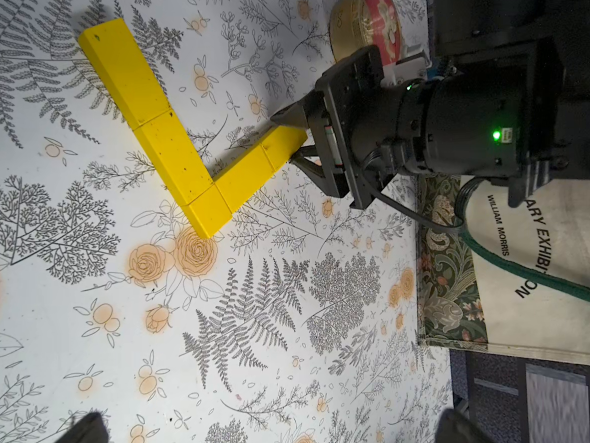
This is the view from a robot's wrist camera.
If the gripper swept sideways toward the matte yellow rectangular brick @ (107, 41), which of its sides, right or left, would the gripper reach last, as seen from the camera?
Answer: Left
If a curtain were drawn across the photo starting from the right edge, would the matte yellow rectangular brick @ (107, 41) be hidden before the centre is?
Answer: No
